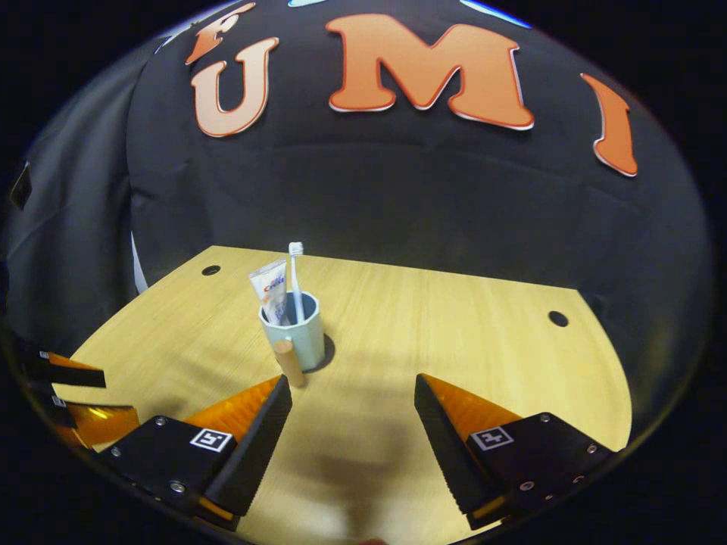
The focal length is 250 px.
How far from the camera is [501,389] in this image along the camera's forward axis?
263mm

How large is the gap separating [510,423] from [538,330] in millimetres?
395

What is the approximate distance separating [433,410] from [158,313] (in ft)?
1.888

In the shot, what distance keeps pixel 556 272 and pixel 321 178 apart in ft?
1.747

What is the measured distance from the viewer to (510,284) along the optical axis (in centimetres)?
47.9

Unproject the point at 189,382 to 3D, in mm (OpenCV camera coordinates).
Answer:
(-260, 188, 261)

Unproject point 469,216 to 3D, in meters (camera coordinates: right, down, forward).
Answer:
(0.189, -0.114, 0.396)

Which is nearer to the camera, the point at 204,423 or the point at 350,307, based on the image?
the point at 204,423

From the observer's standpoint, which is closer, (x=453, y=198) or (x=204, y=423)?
(x=204, y=423)

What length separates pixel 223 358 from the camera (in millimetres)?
314

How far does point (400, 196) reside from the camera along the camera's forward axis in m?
0.407

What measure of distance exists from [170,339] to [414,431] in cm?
44.6

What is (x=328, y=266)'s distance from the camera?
1.846 feet

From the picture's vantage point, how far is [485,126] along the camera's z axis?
11.23 inches

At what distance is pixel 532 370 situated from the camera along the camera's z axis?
281 millimetres

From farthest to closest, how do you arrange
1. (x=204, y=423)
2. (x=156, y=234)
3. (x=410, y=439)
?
1. (x=156, y=234)
2. (x=410, y=439)
3. (x=204, y=423)

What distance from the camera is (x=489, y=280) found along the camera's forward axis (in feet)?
1.637

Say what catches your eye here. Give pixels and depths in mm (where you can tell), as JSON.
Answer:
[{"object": "dark round coaster", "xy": [324, 353], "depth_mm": 325}, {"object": "wooden handle", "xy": [288, 362], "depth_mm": 243}, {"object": "toothbrush", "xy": [296, 276]}]
